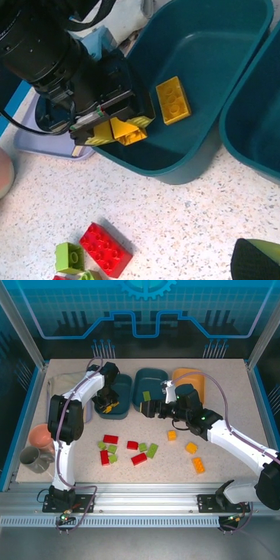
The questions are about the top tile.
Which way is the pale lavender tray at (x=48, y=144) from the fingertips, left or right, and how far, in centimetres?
Left 10.0 cm
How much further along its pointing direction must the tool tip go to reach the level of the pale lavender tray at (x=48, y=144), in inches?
15.9 in
